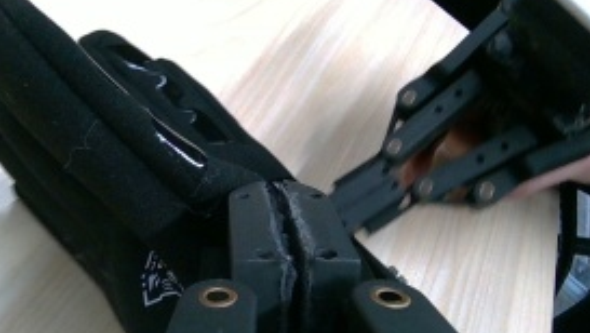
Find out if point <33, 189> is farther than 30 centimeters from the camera Nope.
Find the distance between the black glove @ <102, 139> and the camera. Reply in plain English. It's 9.6 centimeters away.
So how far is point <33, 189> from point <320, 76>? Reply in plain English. roughly 19.2 centimeters
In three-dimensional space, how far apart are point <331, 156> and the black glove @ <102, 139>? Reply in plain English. I'd say 17.6 centimeters.
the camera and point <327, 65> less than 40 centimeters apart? Yep.
